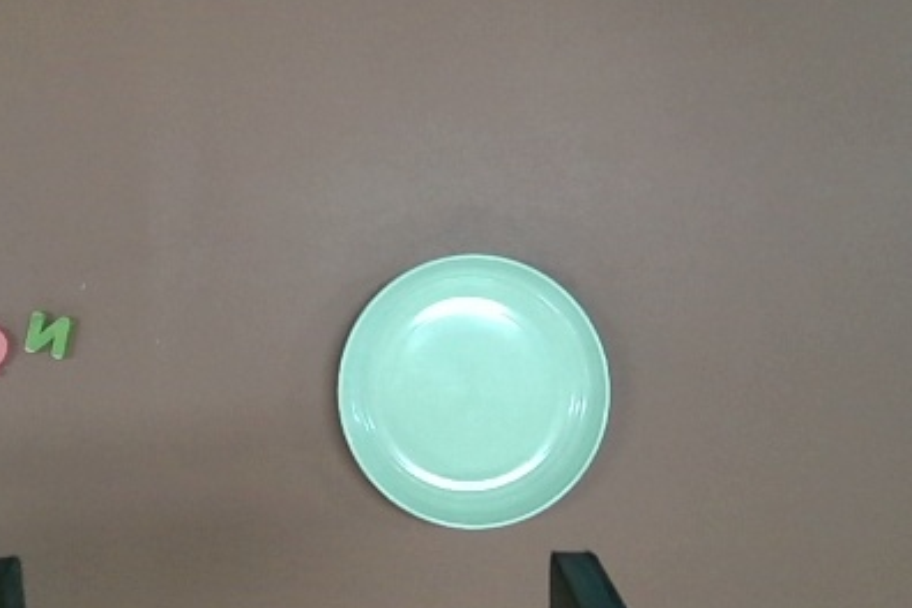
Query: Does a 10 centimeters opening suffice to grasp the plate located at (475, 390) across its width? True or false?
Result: false
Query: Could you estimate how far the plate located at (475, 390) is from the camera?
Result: Depth: 66.6 centimeters.
